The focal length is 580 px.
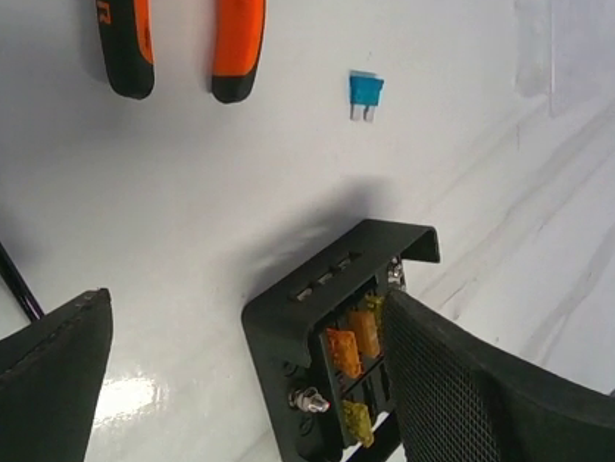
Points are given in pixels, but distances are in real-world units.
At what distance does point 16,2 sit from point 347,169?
0.501 ft

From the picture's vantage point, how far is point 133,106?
0.571 ft

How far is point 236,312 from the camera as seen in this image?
22.0cm

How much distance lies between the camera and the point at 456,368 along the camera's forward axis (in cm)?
9.9

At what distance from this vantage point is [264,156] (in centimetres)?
22.0

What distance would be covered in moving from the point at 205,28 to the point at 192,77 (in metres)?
0.017

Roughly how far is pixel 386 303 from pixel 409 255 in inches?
4.50

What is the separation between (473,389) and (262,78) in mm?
152

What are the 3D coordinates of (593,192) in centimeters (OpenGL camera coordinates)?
(23.9, 3.3, -50.9)

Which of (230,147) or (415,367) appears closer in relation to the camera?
(415,367)

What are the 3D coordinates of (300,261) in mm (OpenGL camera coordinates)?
(-3, -13, -244)

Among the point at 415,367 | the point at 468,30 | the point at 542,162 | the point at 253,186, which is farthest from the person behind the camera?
the point at 542,162

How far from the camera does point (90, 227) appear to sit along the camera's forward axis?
16.9 centimetres

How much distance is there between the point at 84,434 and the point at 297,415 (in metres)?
0.122

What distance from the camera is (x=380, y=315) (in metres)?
0.239

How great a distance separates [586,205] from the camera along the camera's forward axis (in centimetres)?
49.8

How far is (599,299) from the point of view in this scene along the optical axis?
22.06 inches

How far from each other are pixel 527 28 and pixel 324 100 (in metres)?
0.197

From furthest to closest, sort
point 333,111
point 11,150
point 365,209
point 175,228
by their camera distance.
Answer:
point 365,209 > point 333,111 > point 175,228 > point 11,150

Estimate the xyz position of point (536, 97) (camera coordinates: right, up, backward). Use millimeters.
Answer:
(150, 88, -396)

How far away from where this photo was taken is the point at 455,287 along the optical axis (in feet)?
1.152

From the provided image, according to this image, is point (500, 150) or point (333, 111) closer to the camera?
point (333, 111)

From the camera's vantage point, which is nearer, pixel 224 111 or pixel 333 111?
pixel 224 111
